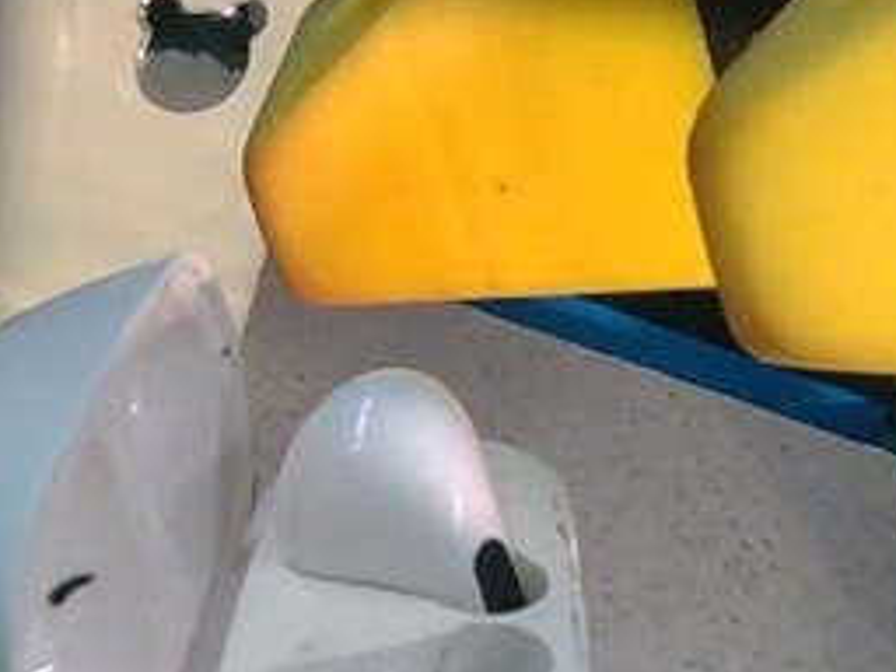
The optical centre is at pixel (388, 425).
Question: What are the camera-frame x, y, z coordinates of the white earbud, in cm? The axes are x right, y down, z forward.
Answer: (0.0, 0.5, 7.9)

Question: What is the position of the lid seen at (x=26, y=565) expressed in the camera frame? Axes: x right, y down, z forward. Answer in cm.
Answer: (-1.6, 0.6, 5.8)

